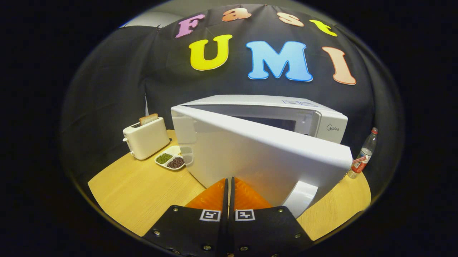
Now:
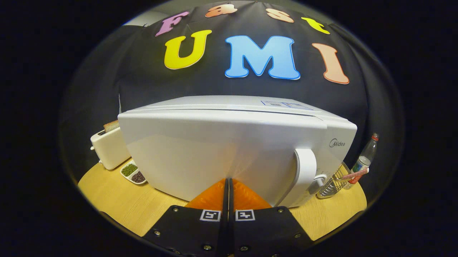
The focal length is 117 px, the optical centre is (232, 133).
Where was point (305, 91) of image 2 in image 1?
[317, 92]
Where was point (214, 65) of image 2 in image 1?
[237, 67]
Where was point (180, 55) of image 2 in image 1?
[206, 58]
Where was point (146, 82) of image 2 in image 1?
[173, 82]
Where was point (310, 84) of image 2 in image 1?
[321, 85]
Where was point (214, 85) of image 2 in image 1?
[239, 85]
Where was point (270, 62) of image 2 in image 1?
[287, 66]
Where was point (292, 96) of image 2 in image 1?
[306, 96]
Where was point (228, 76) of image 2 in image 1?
[251, 78]
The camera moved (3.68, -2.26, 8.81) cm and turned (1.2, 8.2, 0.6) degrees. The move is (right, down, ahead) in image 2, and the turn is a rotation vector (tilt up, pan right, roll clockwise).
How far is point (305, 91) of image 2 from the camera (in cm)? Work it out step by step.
Same point in image 1: (317, 92)
Lens distortion: too large to triangulate
Depth by eye ≈ 41.7 cm
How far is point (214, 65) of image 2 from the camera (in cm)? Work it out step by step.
Same point in image 1: (237, 67)
Lens distortion: too large to triangulate
Depth by eye ≈ 49.0 cm
